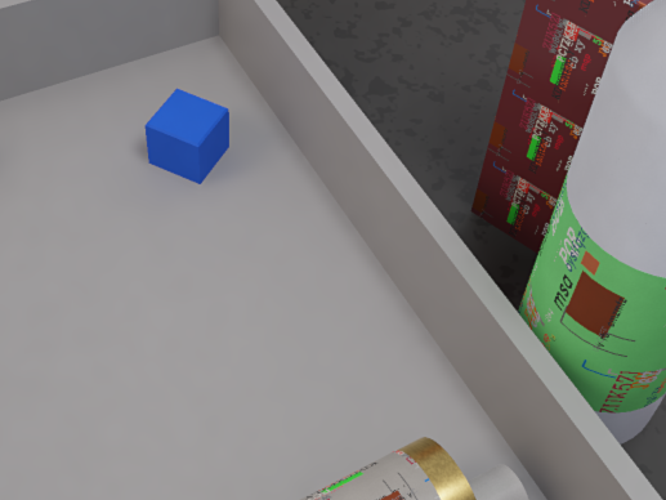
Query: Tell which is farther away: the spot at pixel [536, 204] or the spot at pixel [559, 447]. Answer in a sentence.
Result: Between the spot at pixel [536, 204] and the spot at pixel [559, 447], the one lying at greater depth is the spot at pixel [536, 204].
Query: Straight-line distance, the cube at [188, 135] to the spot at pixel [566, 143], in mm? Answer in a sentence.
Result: The spot at pixel [566, 143] lies at a distance from the cube at [188, 135] of about 221 mm.
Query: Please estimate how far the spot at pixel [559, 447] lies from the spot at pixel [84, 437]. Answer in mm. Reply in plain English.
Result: Straight-line distance, the spot at pixel [559, 447] to the spot at pixel [84, 437]: 237 mm.
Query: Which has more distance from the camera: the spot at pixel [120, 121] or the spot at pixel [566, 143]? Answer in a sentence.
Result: For the spot at pixel [566, 143] versus the spot at pixel [120, 121], the deeper object is the spot at pixel [120, 121].
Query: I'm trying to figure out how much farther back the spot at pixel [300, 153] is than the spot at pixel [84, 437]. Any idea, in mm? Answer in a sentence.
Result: The extra depth of the spot at pixel [300, 153] over the spot at pixel [84, 437] is 126 mm.
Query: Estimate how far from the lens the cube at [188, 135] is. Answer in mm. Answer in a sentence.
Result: In camera coordinates, the cube at [188, 135] has a depth of 616 mm.
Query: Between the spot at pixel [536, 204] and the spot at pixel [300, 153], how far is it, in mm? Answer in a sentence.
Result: From the spot at pixel [300, 153] to the spot at pixel [536, 204] it is 156 mm.
